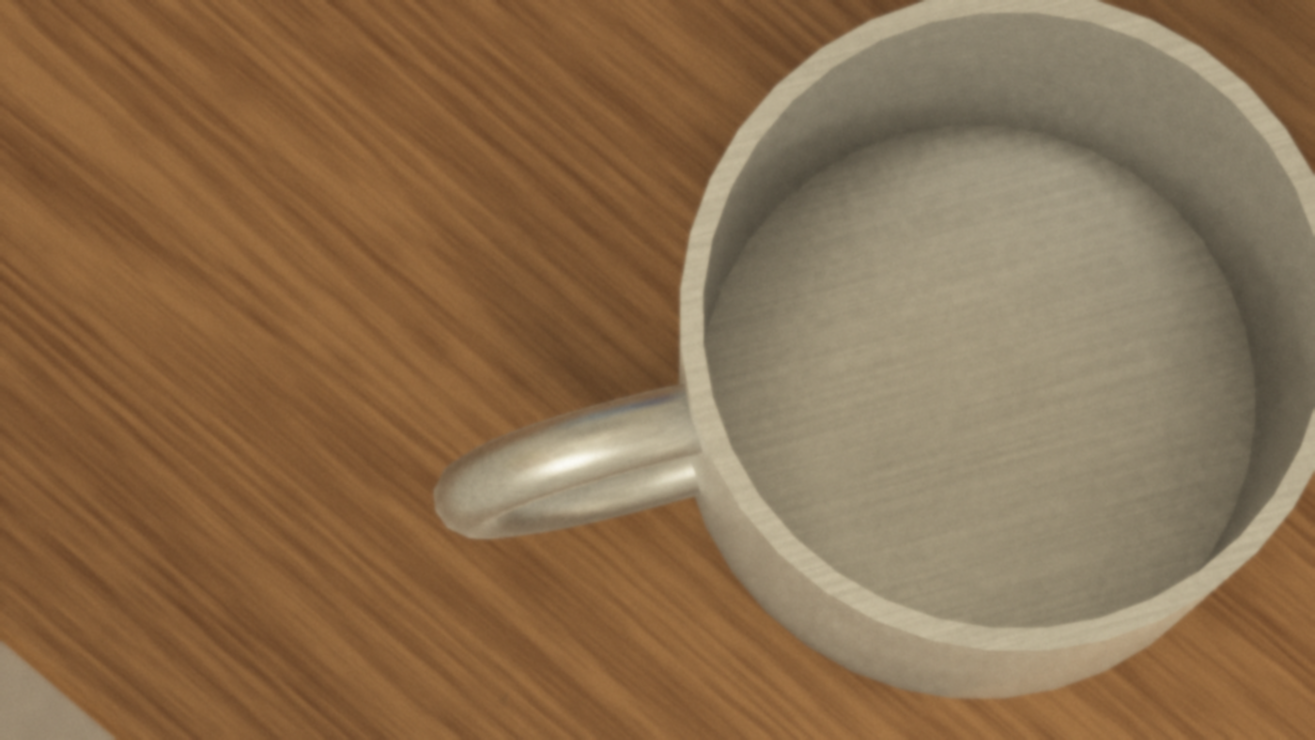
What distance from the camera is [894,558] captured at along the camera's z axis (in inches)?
27.47

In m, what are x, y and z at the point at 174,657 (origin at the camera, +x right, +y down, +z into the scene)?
(-0.071, 0.043, 0.700)

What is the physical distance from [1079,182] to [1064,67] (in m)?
0.048

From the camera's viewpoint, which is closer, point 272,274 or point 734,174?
point 734,174

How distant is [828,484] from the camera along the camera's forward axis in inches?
27.54

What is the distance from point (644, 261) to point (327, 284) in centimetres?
4.8

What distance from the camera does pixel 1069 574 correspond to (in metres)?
0.697

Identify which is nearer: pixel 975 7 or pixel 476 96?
pixel 975 7

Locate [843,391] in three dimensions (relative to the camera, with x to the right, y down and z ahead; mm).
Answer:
(28, 3, 701)

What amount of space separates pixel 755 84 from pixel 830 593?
117 mm

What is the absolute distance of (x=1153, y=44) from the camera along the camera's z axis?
0.631 m

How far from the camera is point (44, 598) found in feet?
2.301

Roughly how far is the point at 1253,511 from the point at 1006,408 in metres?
0.062

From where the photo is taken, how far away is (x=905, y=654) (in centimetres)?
64.8

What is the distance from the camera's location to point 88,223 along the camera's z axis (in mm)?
709

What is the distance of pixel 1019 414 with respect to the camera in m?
0.701
